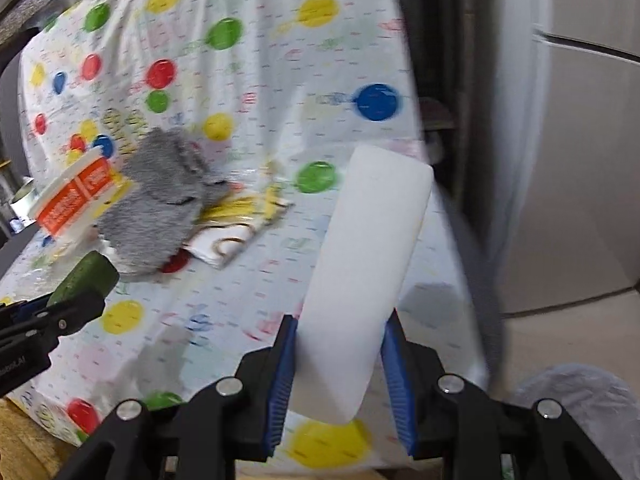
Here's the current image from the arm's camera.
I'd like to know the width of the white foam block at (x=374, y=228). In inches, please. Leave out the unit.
1.2
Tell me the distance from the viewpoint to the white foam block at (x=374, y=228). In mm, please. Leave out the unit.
113
